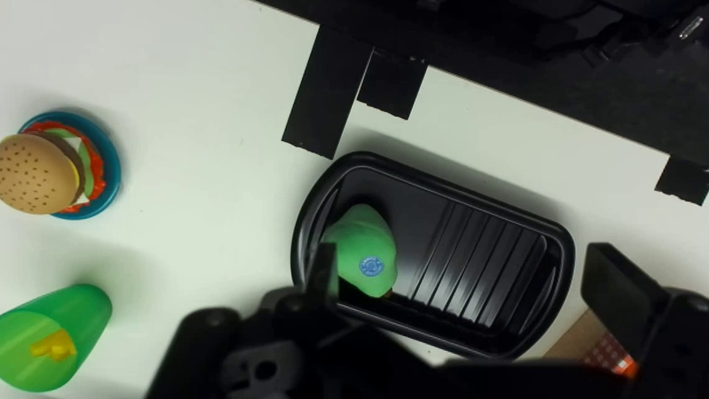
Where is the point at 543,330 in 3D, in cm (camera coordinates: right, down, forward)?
(17.9, 12.4, 42.6)

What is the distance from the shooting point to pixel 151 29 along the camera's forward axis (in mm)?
401

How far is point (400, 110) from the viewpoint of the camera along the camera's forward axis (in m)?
0.411

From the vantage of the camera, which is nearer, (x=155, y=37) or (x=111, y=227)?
(x=155, y=37)

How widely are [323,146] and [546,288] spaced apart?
0.248 meters

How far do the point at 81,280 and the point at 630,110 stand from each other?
0.969 m

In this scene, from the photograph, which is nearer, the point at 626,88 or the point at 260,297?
the point at 260,297

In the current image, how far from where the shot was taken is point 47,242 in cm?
45.6

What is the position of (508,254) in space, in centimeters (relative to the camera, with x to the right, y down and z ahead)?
(14.8, 5.3, 43.5)

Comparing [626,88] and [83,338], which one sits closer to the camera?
[83,338]

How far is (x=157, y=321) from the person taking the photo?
474mm

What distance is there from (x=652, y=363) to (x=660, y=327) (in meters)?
0.014

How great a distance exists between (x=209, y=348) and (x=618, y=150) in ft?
1.387

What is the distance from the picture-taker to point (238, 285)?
462mm

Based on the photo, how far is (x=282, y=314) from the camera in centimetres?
11.2

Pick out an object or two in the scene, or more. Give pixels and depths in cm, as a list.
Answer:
- green pear (368,239): 38.0 cm
- black tray (486,255): 43.7 cm

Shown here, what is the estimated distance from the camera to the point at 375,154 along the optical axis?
0.396m

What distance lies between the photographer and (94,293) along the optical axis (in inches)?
17.77
